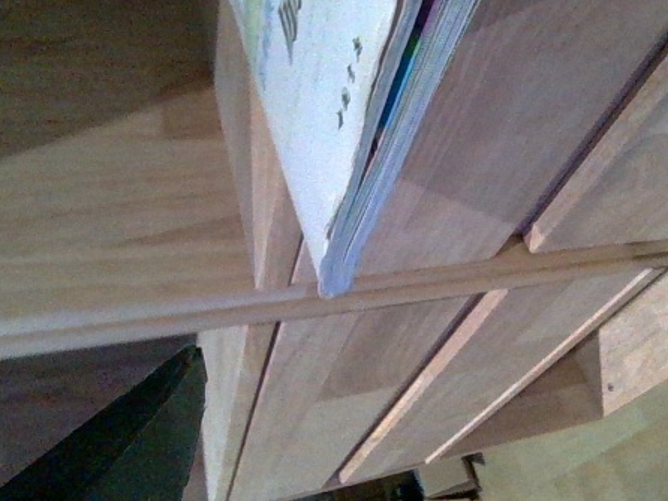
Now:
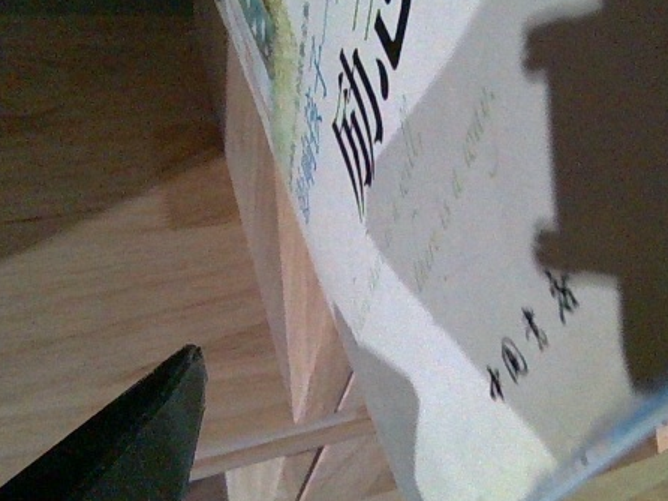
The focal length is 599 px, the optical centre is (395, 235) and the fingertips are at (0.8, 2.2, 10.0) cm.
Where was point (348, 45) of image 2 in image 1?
out of view
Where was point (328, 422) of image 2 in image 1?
[284, 295]
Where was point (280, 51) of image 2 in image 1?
out of view
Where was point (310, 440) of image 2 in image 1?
[269, 310]
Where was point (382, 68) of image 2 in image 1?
out of view
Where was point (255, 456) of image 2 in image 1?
[225, 319]
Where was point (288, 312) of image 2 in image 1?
[254, 197]
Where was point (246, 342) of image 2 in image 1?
[222, 228]
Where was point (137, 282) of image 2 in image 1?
[136, 176]
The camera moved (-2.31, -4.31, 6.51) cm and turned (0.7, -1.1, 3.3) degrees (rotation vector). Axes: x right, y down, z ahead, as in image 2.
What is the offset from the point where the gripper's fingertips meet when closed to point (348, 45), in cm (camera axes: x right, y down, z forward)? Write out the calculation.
Match in image 1: out of view, so can't triangulate
Depth: about 10.3 cm
Right of the camera = (x - centre x) * depth / focal length = (348 - 395) * 10.3 / 599 = -0.8 cm
Down from the camera = (y - centre y) * depth / focal length = (45 - 235) * 10.3 / 599 = -3.3 cm
Offset = (right, down, depth) - fingertips = (-0.8, -3.3, 10.3) - (0.8, 2.2, 10.0) = (-1.6, -5.5, 0.3) cm
Would closing now pinch that exact spot? no
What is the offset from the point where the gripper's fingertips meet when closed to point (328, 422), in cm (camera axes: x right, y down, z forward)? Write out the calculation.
Match in image 1: (284, 295)
Lens distortion: small
With the camera's turn undone = (284, 295) rotated by (-0.7, 1.1, -3.3) degrees = (300, 308)
Shift in y = 308 - 422 = -114 px
Pixels from centre = 308 - 235 = 73 px
Depth = (focal length * move down - pixels from centre * move ahead) / shift = (599 * (-4.31) - 73 * 6.51) / (-114) = (-2581.69 - 475.23) / (-114) = -3056.92 / (-114) = 26.8 cm
Right of the camera = (x - centre x) * depth / focal length = (328 - 395) * 26.8 / 599 = -3.0 cm
Down from the camera = (y - centre y) * depth / focal length = (422 - 235) * 26.8 / 599 = 8.4 cm
Offset = (right, down, depth) - fingertips = (-3.0, 8.4, 26.8) - (0.8, 2.2, 10.0) = (-3.8, 6.2, 16.8) cm
Would closing now pinch that exact spot? no
